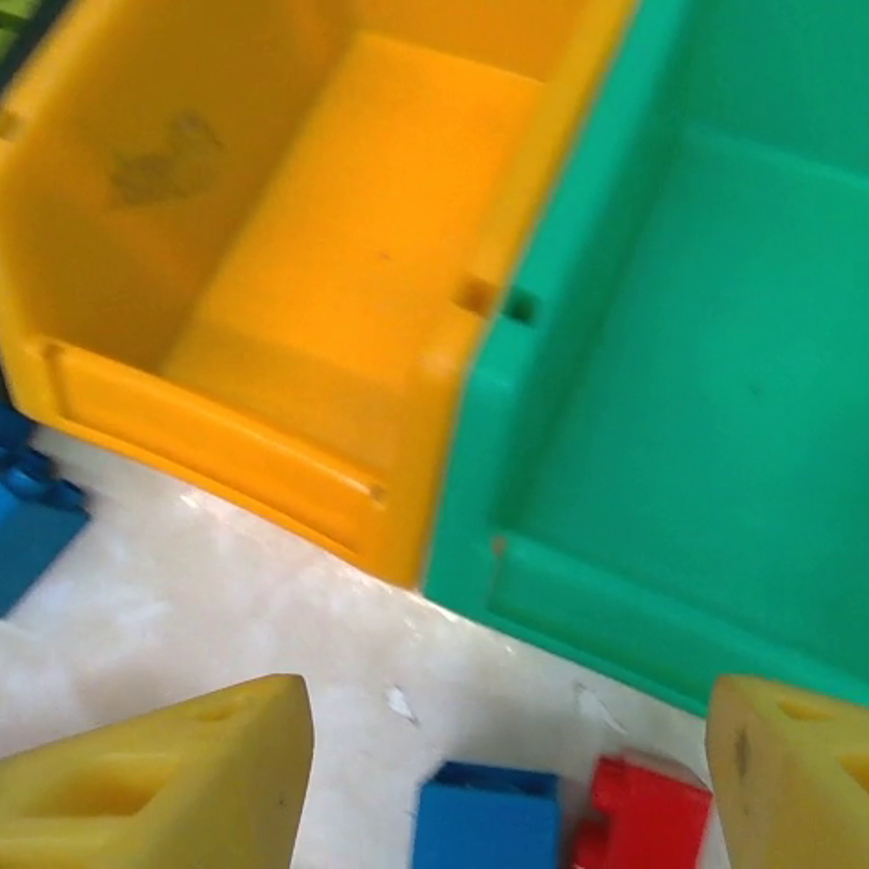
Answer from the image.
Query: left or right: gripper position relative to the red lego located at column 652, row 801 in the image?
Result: left
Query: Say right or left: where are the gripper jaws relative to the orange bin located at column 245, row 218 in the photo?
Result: right
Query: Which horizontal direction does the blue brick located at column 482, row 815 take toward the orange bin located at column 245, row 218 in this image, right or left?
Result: left
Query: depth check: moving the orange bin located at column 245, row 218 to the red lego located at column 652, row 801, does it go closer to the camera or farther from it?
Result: closer
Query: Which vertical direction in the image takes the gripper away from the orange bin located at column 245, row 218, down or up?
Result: down
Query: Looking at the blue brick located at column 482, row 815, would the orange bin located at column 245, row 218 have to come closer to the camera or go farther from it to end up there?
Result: closer
